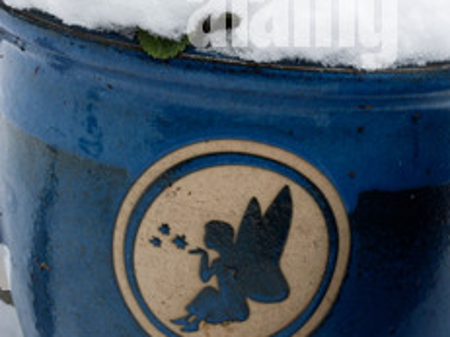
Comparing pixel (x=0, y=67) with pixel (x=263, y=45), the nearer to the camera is pixel (x=263, y=45).
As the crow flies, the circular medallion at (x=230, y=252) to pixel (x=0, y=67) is 0.226m.
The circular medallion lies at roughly 1.071m from the camera.
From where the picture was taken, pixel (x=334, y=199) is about 1.071m away.
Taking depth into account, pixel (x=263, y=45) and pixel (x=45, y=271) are 0.251m apart.
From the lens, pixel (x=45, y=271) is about 1.152m away.
